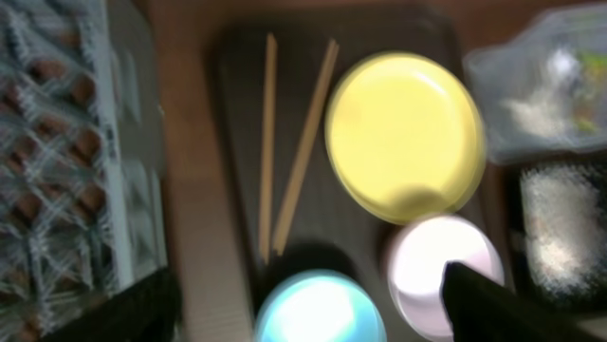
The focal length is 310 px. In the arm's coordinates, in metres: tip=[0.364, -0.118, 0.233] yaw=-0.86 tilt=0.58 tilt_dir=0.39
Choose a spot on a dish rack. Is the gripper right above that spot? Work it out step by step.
Dish rack: at (82, 153)
Spot straight below the gripper: (259, 222)
Offset right in the image: about -0.172 m
Offset up in the image: about 0.066 m
Image right, in the arm's axes = (cos(yaw), sin(yaw)) = (cos(-0.86), sin(-0.86)) = (0.652, -0.758)
Image up, in the arm's axes = (-sin(yaw), cos(yaw)) = (0.758, 0.652)
Move = offset right * image right + offset up * image up = -0.172 * (0.652, -0.758) + 0.066 * (0.758, 0.652) = (-0.062, 0.173) m
Goal = tip + move = (0.364, -0.118) + (-0.062, 0.173) = (0.302, 0.055) m
Length of the move = sqrt((-0.062)^2 + 0.173^2) = 0.184 m
Lined up (within 0.02 m)? 0.184 >= 0.02, so no
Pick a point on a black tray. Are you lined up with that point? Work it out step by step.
Black tray: at (338, 233)
Spot straight below the gripper: (259, 222)
Offset right in the image: about 0.087 m
Offset up in the image: about -0.012 m
Image right, in the arm's axes = (cos(yaw), sin(yaw)) = (cos(-0.86), sin(-0.86)) = (0.652, -0.758)
Image up, in the arm's axes = (-sin(yaw), cos(yaw)) = (0.758, 0.652)
Move = offset right * image right + offset up * image up = 0.087 * (0.652, -0.758) + (-0.012) * (0.758, 0.652) = (0.048, -0.074) m
Goal = tip + move = (0.364, -0.118) + (0.048, -0.074) = (0.412, -0.192) m
Length of the move = sqrt(0.048^2 + (-0.074)^2) = 0.088 m
Lined up (within 0.02 m)? 0.088 >= 0.02, so no
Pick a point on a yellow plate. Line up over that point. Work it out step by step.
Yellow plate: at (405, 141)
Spot straight below the gripper: (259, 222)
Offset right in the image: about 0.168 m
Offset up in the image: about 0.096 m
Image right, in the arm's axes = (cos(yaw), sin(yaw)) = (cos(-0.86), sin(-0.86)) = (0.652, -0.758)
Image up, in the arm's axes = (-sin(yaw), cos(yaw)) = (0.758, 0.652)
Move = offset right * image right + offset up * image up = 0.168 * (0.652, -0.758) + 0.096 * (0.758, 0.652) = (0.182, -0.065) m
Goal = tip + move = (0.364, -0.118) + (0.182, -0.065) = (0.546, -0.183) m
Length of the move = sqrt(0.182^2 + (-0.065)^2) = 0.193 m
Lined up before moving (within 0.02 m)? 0.193 >= 0.02, so no
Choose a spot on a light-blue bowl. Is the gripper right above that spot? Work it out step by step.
Light-blue bowl: at (319, 309)
Spot straight below the gripper: (259, 222)
Offset right in the image: about 0.066 m
Offset up in the image: about -0.092 m
Image right, in the arm's axes = (cos(yaw), sin(yaw)) = (cos(-0.86), sin(-0.86)) = (0.652, -0.758)
Image up, in the arm's axes = (-sin(yaw), cos(yaw)) = (0.758, 0.652)
Move = offset right * image right + offset up * image up = 0.066 * (0.652, -0.758) + (-0.092) * (0.758, 0.652) = (-0.027, -0.110) m
Goal = tip + move = (0.364, -0.118) + (-0.027, -0.110) = (0.337, -0.228) m
Length of the move = sqrt((-0.027)^2 + (-0.110)^2) = 0.113 m
Lined up (within 0.02 m)? 0.113 >= 0.02, so no
